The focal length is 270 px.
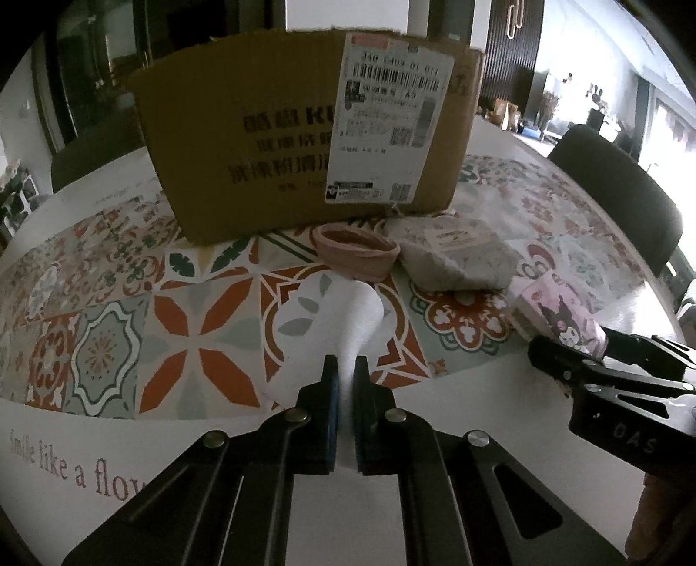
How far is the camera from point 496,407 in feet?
0.417

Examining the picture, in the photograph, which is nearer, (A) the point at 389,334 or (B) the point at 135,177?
(A) the point at 389,334

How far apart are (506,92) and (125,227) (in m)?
3.024

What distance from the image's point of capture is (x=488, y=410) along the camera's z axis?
0.127 m

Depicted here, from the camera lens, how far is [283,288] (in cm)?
17.5

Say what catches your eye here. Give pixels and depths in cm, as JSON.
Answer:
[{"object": "pink rolled sock", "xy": [356, 250], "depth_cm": 16.8}, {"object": "beige printed soft pack", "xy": [453, 256], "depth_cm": 17.2}, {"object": "white tissue", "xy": [360, 322], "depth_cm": 14.4}, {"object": "cardboard box", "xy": [261, 144], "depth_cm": 14.4}]

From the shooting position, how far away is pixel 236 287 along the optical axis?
175 mm

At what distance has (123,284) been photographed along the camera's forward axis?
0.576 feet

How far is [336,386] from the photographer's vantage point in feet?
0.311

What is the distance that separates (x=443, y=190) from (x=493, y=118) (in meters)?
2.410

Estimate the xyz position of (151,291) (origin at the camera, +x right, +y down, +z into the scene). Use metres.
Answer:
(-0.153, -0.004, 0.171)

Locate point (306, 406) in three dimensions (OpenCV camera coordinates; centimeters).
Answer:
(-1.3, 3.7, 8.4)

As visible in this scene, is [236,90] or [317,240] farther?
[317,240]

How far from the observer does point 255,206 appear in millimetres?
181

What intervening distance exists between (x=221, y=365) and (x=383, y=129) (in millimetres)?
181

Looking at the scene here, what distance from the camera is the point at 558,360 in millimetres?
101

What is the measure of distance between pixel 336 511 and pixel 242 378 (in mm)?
87

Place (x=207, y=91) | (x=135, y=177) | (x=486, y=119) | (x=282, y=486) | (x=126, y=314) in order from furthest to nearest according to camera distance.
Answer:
1. (x=486, y=119)
2. (x=135, y=177)
3. (x=126, y=314)
4. (x=207, y=91)
5. (x=282, y=486)
